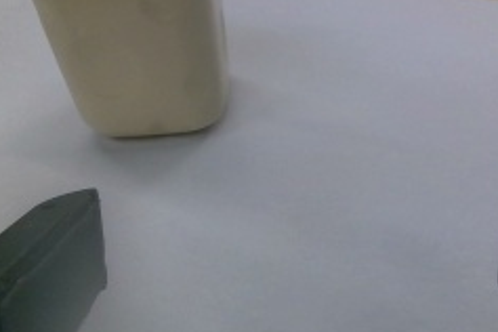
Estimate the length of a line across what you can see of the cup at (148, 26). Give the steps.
Physical span ≈ 8.1 cm
Edges: (47, 34), (221, 21)
Apparent span = √((221 - 47)² + (34 - 21)²) = 174 px
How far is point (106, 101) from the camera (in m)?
0.230
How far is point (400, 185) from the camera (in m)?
0.214
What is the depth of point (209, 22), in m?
0.213
